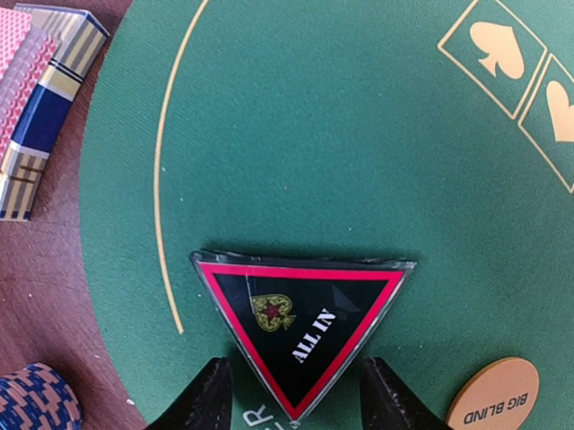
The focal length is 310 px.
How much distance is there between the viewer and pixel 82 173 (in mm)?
98

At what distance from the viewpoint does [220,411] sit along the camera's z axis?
74 mm

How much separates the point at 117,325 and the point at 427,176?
0.410ft

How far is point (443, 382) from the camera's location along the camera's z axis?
0.310ft

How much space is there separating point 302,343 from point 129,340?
66 mm

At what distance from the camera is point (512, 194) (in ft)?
0.314

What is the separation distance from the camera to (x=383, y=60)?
0.320 ft

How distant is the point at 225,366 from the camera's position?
8.4 cm

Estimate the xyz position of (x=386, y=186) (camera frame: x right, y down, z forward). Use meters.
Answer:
(0.031, -0.009, 0.096)

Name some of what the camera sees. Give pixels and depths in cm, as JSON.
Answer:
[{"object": "striped card box", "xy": [44, 117], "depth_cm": 8.9}, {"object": "green mat", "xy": [342, 133], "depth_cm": 9.7}, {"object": "orange button", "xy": [499, 397], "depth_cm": 9.0}]

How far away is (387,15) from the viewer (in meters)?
0.098

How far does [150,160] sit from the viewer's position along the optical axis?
0.098 meters

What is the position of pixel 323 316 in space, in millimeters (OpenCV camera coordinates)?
(10, 31, 87)

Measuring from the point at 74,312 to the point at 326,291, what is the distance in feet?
0.333
